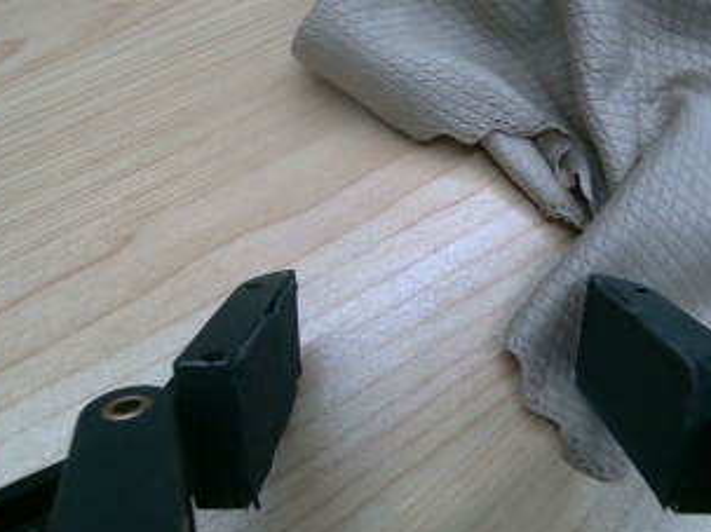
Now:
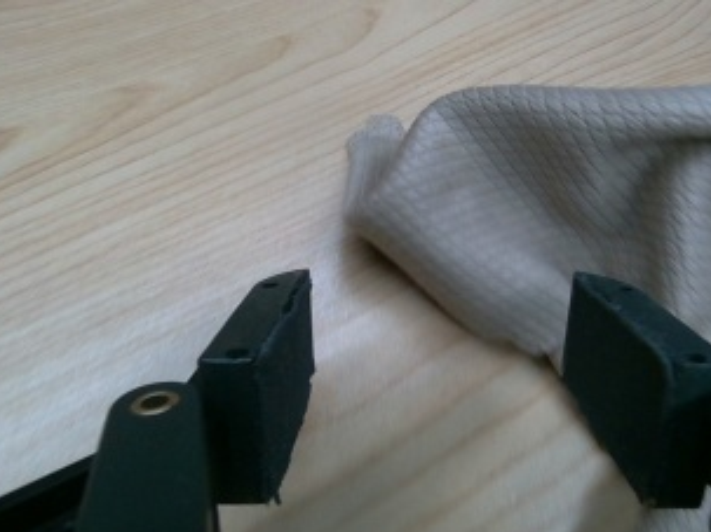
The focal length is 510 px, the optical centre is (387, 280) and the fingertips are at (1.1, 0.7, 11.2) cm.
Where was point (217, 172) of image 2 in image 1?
[191, 53]
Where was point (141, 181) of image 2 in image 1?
[128, 65]
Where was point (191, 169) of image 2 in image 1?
[170, 53]
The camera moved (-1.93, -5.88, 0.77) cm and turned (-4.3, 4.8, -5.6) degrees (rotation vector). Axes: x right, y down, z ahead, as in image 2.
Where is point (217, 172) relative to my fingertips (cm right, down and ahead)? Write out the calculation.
Same point in image 1: (191, 53)
Lens distortion: small
Corrected for the turn = (191, 53) rotated by (4.3, -4.8, 5.6) degrees = (158, -26)
Parallax in y = -26 - 172 = -198 px
Pixels from centre = -26 - 280 = -306 px
Depth = (focal length · move down - pixels from centre · move ahead) / parallax = (510 · (-5.88) - (-306) · 0.77) / (-198) = (-2998.8 - (-235.62)) / (-198) = -2763.18 / (-198) = 14.0 cm
Right of the camera = (x - centre x) · depth / focal length = (217 - 387) · 14.0 / 510 = -4.7 cm
Down from the camera = (y - centre y) · depth / focal length = (172 - 280) · 14.0 / 510 = -3.0 cm
Offset = (right, down, depth) - fingertips = (-4.7, -3.0, 14.0) - (1.1, 0.7, 11.2) = (-5.8, -3.7, 2.8) cm
Between the fingers? no
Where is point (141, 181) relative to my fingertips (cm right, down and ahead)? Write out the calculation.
Same point in image 1: (128, 65)
Lens distortion: small
Corrected for the turn = (128, 65) rotated by (4.3, -4.8, 5.6) degrees = (87, -22)
Parallax in y = -22 - 181 = -203 px
Pixels from centre = -22 - 280 = -302 px
Depth = (focal length · move down - pixels from centre · move ahead) / parallax = (510 · (-5.88) - (-302) · 0.77) / (-203) = (-2998.8 - (-232.54)) / (-203) = -2766.26 / (-203) = 13.6 cm
Right of the camera = (x - centre x) · depth / focal length = (141 - 387) · 13.6 / 510 = -6.6 cm
Down from the camera = (y - centre y) · depth / focal length = (181 - 280) · 13.6 / 510 = -2.6 cm
Offset = (right, down, depth) - fingertips = (-6.6, -2.6, 13.6) - (1.1, 0.7, 11.2) = (-7.7, -3.3, 2.4) cm
Between the fingers? no
